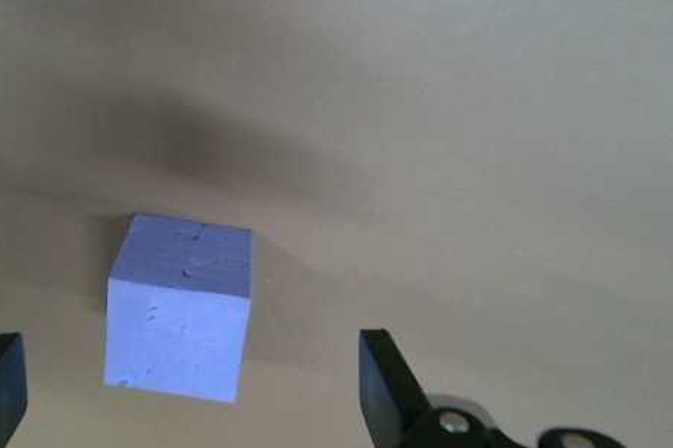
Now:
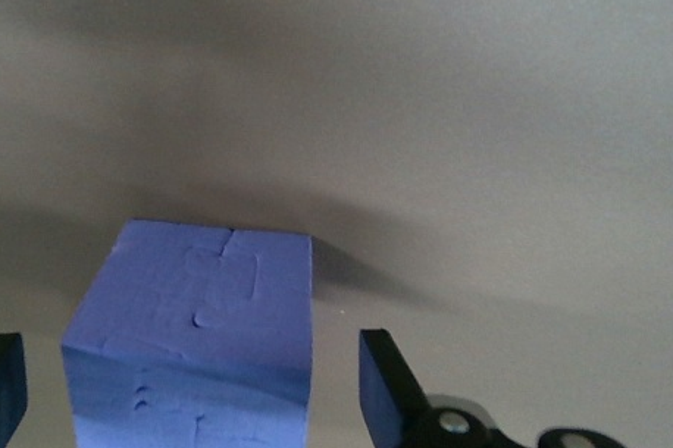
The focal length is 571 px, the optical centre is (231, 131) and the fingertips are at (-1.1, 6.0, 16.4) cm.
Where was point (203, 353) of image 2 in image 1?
[191, 289]
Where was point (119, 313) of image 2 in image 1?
[141, 265]
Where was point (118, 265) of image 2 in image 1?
[135, 239]
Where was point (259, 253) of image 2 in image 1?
[221, 238]
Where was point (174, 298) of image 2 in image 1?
[171, 259]
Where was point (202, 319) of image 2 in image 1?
[189, 271]
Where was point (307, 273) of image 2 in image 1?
[250, 252]
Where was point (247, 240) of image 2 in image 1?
[213, 230]
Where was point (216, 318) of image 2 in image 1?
[197, 271]
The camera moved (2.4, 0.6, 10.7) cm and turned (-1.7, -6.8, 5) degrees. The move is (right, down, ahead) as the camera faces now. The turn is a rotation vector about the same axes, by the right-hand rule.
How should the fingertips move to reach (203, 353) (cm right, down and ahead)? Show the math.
In image 1: (191, 289)
Lens distortion: small
Without the rotation = (191, 289) rotated by (1.7, 6.8, -5) degrees = (272, 271)
Shift in y = 271 - 353 = -82 px
Pixels from centre = 271 - 131 = 140 px
Depth = (focal length * move down - pixels from centre * move ahead) / shift = (571 * 0.6 - 140 * 10.7) / (-82) = (342.6 - 1498) / (-82) = -1155.4 / (-82) = 14.1 cm
Right of the camera = (x - centre x) * depth / focal length = (203 - 231) * 14.1 / 571 = -0.7 cm
Down from the camera = (y - centre y) * depth / focal length = (353 - 131) * 14.1 / 571 = 5.5 cm
From the fingertips = (right, down, depth) - fingertips = (-0.7, 5.5, 14.1) - (-1.1, 6.0, 16.4) = (0.4, -0.5, -2.3) cm
Between the fingers? yes
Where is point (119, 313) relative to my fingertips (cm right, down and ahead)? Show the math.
In image 1: (141, 265)
Lens distortion: small
Without the rotation = (141, 265) rotated by (1.7, 6.8, -5) degrees = (221, 250)
Shift in x = 221 - 119 = 102 px
Pixels from centre = 221 - 231 = -10 px
Depth = (focal length * move right - pixels from centre * move ahead) / shift = (571 * 2.4 - (-10) * 10.7) / 102 = (1370.4 - (-107)) / 102 = 1477.4 / 102 = 14.5 cm
Right of the camera = (x - centre x) * depth / focal length = (119 - 231) * 14.5 / 571 = -2.8 cm
Down from the camera = (y - centre y) * depth / focal length = (313 - 131) * 14.5 / 571 = 4.6 cm
From the fingertips = (right, down, depth) - fingertips = (-2.8, 4.6, 14.5) - (-1.1, 6.0, 16.4) = (-1.7, -1.4, -1.9) cm
Between the fingers? maybe
